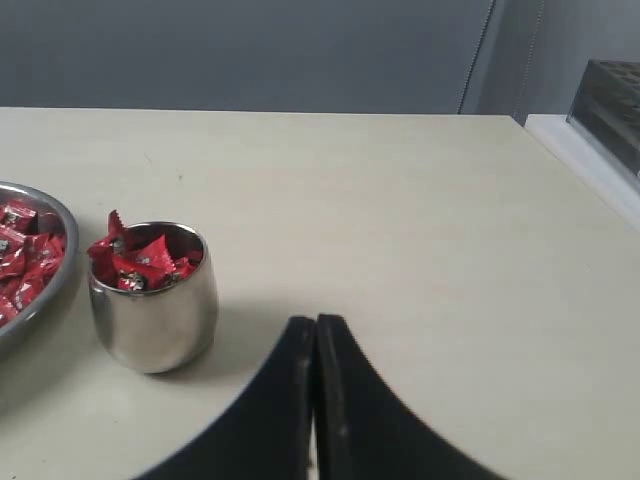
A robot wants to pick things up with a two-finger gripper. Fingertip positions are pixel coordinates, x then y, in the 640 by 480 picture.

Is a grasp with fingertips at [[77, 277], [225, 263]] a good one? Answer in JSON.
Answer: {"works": true}

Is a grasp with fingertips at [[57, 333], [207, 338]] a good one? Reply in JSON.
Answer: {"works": false, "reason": "slips"}

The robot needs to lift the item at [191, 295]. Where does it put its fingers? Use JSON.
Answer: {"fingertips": [[70, 294], [228, 265]]}

